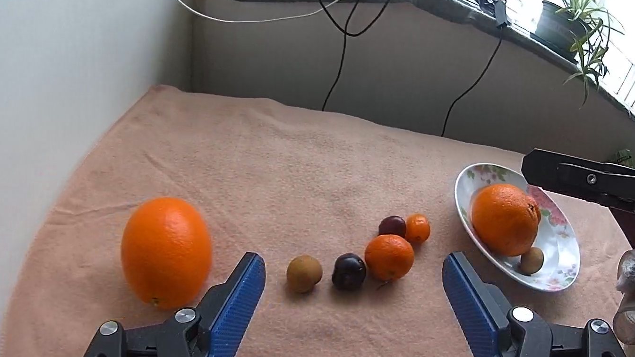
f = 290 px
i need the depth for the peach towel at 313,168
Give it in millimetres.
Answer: 290mm
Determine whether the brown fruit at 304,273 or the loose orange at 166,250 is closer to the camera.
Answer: the loose orange
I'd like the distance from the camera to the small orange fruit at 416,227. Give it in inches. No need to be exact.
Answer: 10in
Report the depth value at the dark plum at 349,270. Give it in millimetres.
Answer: 198mm
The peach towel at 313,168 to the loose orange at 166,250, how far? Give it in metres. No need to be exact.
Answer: 0.18m
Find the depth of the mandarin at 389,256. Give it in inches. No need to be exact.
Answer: 8in
